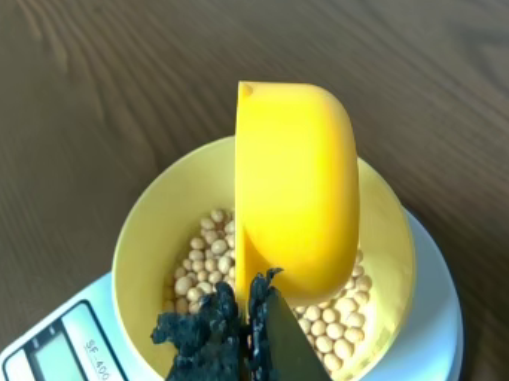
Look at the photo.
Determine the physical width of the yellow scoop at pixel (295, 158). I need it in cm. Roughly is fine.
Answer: About 3 cm across.
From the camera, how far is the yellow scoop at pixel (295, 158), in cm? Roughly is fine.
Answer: It's about 11 cm away.
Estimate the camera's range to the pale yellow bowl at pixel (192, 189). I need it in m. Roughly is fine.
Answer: 0.23 m or so.
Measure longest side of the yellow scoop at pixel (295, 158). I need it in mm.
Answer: 56 mm.
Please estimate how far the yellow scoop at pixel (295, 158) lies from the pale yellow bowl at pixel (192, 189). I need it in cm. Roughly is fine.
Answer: It's about 13 cm.
